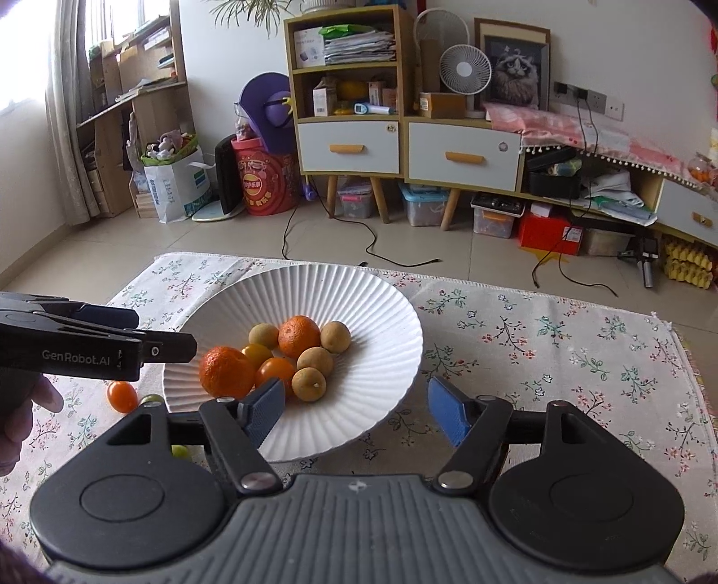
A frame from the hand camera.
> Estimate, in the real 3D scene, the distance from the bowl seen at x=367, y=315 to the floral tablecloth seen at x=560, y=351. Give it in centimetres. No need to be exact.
19
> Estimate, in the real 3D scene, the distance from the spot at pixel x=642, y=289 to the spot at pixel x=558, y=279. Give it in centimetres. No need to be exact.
36
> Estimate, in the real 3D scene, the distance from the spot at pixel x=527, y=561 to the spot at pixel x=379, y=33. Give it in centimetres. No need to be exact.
115
